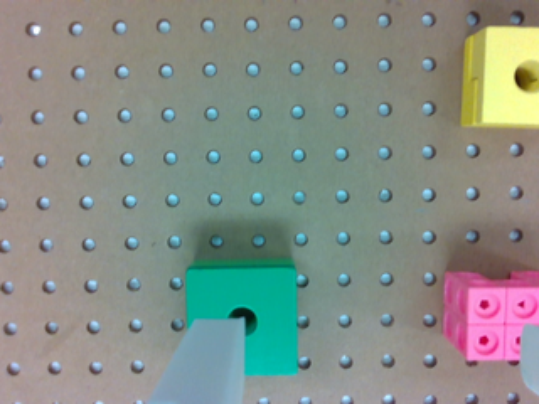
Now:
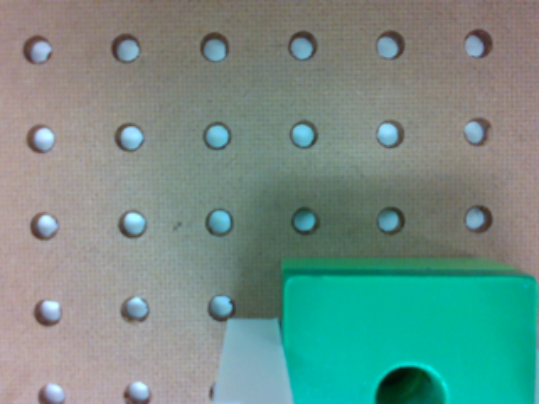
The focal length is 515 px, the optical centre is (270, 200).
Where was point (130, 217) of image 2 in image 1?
[130, 239]
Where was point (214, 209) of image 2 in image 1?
[172, 235]
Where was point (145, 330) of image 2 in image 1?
[139, 295]
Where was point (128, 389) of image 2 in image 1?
[131, 323]
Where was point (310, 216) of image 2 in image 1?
[219, 238]
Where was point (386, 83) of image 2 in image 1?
[255, 174]
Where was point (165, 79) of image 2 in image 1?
[146, 173]
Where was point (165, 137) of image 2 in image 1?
[147, 201]
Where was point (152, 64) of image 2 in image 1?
[140, 166]
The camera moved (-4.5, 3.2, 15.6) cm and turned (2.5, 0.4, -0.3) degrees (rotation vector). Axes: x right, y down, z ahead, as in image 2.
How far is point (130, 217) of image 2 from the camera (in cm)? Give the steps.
In image 1: (130, 239)
Lens distortion: small
Corrected for the turn = (130, 239) rotated by (-2.5, -0.4, 0.3) degrees = (125, 261)
Disparity in y = 261 - 217 = 44 px
Pixels from centre = 261 - 200 = 61 px
Depth = (focal length × move down - pixels from centre × move ahead) / disparity = (515 × 3.2 - 61 × 15.6) / 44 = (1648 - 951.6) / 44 = 696.4 / 44 = 15.8 cm
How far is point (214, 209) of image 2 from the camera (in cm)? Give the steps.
In image 1: (172, 235)
Lens distortion: small
Corrected for the turn = (172, 235) rotated by (-2.5, -0.4, 0.3) degrees = (168, 257)
Disparity in y = 257 - 209 = 48 px
Pixels from centre = 257 - 200 = 57 px
Depth = (focal length × move down - pixels from centre × move ahead) / disparity = (515 × 3.2 - 57 × 15.6) / 48 = (1648 - 889.2) / 48 = 758.8 / 48 = 15.8 cm
